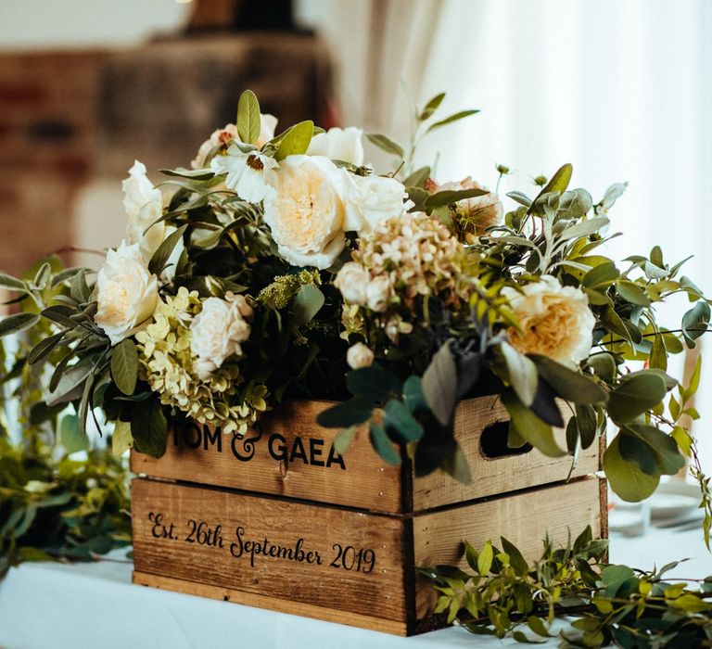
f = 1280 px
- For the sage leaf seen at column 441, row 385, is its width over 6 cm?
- nope
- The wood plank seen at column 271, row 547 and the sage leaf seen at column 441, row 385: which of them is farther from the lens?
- the wood plank
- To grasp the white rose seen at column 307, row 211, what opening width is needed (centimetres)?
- 9.4 cm
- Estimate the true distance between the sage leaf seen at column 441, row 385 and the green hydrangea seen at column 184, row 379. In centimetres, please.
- 26.1 cm
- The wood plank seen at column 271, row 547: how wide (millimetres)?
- 86 mm
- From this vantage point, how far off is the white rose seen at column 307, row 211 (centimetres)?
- 109.0 cm
